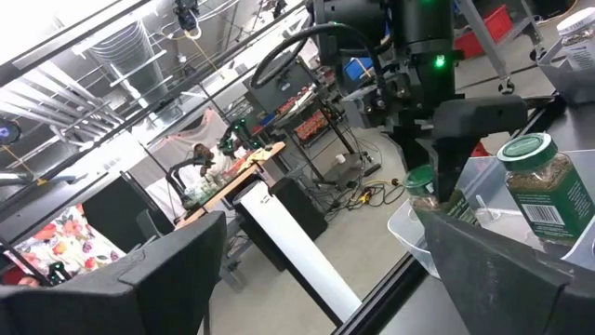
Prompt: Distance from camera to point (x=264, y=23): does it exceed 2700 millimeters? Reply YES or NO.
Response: YES

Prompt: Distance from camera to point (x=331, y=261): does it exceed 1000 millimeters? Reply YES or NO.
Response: YES

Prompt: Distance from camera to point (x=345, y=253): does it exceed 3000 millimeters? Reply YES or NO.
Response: NO

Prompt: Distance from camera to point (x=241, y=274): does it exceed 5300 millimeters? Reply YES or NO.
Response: NO

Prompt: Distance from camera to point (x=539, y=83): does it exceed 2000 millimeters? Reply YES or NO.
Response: YES

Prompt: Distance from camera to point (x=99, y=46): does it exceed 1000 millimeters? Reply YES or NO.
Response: YES

